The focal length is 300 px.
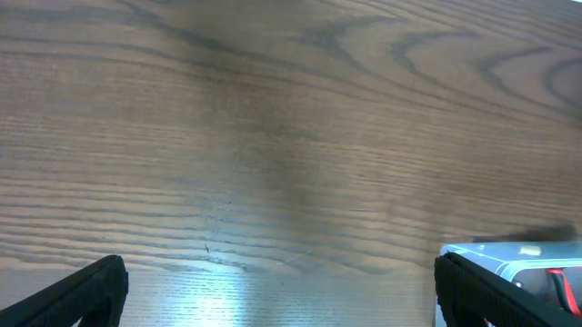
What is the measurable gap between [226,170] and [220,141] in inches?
1.20

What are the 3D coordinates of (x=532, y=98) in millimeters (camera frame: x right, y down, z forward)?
(303, -83, 369)

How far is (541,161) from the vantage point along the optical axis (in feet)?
1.22

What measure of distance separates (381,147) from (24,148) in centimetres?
35.6

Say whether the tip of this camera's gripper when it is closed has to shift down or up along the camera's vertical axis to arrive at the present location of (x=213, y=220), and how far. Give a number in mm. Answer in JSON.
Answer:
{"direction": "down", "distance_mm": 23}

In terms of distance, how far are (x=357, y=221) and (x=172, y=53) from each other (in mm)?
263

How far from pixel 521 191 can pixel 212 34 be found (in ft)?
1.34

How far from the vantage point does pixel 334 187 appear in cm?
32.4

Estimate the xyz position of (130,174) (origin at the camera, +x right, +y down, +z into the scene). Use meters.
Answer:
(-0.159, 0.010, 0.288)

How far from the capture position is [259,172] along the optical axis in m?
0.31

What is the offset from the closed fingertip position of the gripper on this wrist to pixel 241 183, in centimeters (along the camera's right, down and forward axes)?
(-5.2, -1.3, 21.1)

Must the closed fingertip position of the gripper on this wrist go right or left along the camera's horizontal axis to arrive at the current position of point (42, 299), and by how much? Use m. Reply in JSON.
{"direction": "left", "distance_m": 0.054}

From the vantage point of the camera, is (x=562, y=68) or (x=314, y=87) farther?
(x=562, y=68)

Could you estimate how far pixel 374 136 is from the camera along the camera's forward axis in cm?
33.2

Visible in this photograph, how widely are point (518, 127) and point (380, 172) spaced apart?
0.19 metres

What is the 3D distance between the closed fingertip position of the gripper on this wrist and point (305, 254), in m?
0.23

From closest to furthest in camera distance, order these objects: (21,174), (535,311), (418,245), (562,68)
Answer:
(535,311) → (21,174) → (418,245) → (562,68)

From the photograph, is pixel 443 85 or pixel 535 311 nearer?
pixel 535 311

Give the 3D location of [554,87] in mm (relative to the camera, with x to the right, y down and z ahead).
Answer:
(335, -98, 374)

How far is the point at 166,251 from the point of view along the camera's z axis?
0.29 metres

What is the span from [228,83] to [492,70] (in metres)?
0.32

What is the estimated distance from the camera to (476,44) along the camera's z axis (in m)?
0.35

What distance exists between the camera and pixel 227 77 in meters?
0.30

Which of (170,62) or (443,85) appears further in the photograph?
(443,85)

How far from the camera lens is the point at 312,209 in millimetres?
319

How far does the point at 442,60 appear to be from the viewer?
1.138ft

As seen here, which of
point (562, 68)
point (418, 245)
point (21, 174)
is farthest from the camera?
point (562, 68)
